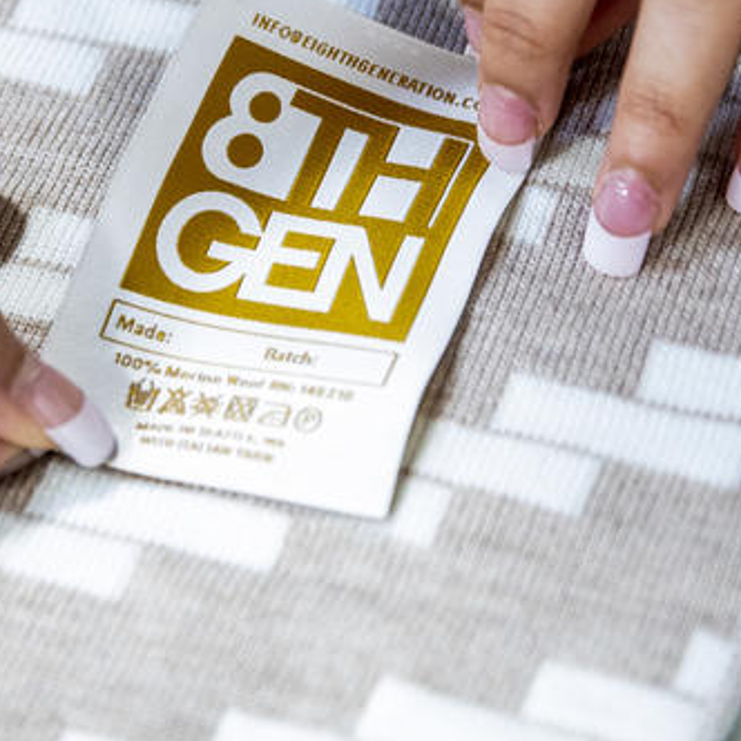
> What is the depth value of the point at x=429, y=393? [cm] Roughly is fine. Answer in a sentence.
It's 38 cm away.
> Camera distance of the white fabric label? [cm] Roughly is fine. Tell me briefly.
Roughly 39 cm.
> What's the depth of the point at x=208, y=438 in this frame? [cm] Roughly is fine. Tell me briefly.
Depth: 38 cm.
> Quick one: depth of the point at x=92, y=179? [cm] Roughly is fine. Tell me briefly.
Roughly 41 cm from the viewpoint.
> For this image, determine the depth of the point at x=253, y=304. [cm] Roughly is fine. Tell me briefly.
Somewhere near 39 cm.
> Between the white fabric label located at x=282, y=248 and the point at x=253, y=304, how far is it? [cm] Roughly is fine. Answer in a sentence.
That's roughly 1 cm.
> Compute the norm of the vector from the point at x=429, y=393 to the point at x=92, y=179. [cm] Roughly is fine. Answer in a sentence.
The distance is about 7 cm.
